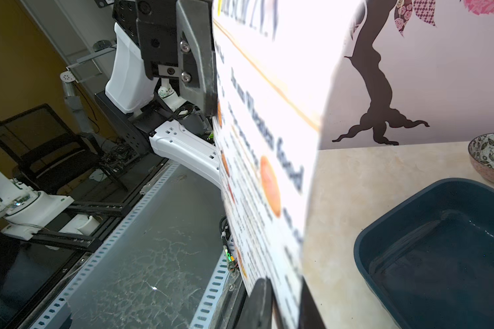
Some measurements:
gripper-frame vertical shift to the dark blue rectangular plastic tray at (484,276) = 19.2 cm down
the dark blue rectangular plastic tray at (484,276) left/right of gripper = right
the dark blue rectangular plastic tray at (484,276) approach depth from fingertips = 15.7 cm
